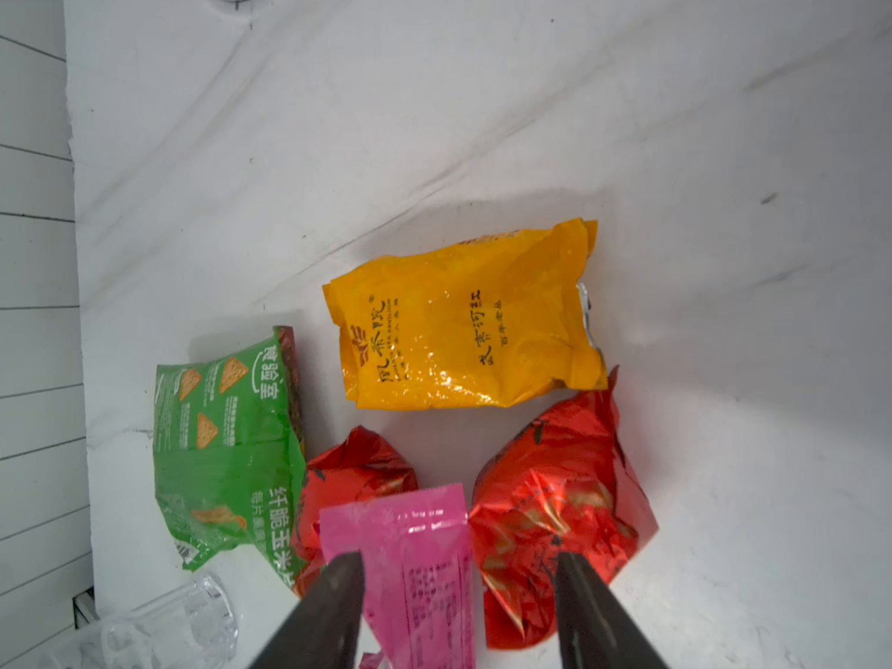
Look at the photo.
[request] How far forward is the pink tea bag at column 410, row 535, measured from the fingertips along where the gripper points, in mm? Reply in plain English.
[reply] Estimated 22mm.
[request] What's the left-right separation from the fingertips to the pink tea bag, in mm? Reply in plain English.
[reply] Roughly 17mm to the left.
